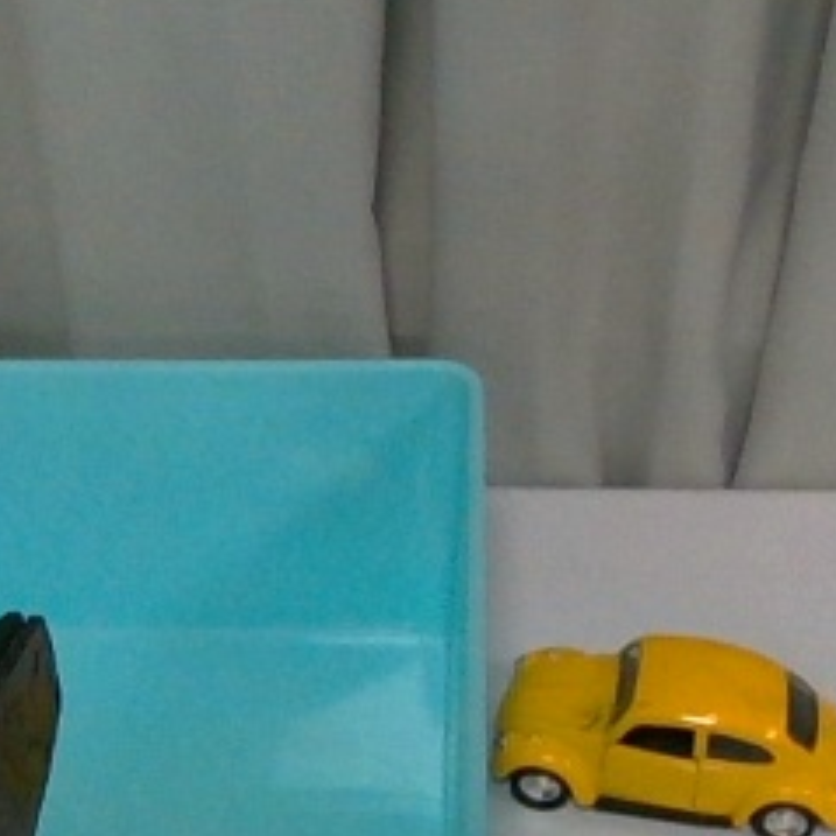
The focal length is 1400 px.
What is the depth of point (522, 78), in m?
0.43
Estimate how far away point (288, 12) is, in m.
0.41
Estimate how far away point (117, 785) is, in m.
0.41
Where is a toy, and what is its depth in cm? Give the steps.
Location: (669, 729)
Edge pixels: (674, 815), (700, 639)
Span in the image = sqrt((700 - 674)**2 + (815 - 639)**2) = 178 px
Actual span ~ 5.0 cm
Depth = focal length * actual span / span in the image = 1400 * 5.0 / 178 = 39.3 cm
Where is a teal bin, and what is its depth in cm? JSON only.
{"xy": [243, 540], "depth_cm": 44.1}
